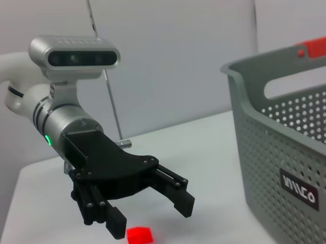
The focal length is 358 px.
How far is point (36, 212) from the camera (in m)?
0.613
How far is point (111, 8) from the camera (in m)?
0.750
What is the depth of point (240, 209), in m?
0.494
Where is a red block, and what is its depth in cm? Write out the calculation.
Position in the image: (139, 235)
Opposite edges: (126, 238), (152, 234)
Span in pixels = sqrt((152 - 126)^2 + (238 - 234)^2) = 26 px
Physical span: about 3.3 cm
Distance = focal length * physical span / span in pixels = 358 * 3.3 / 26 = 45.4 cm
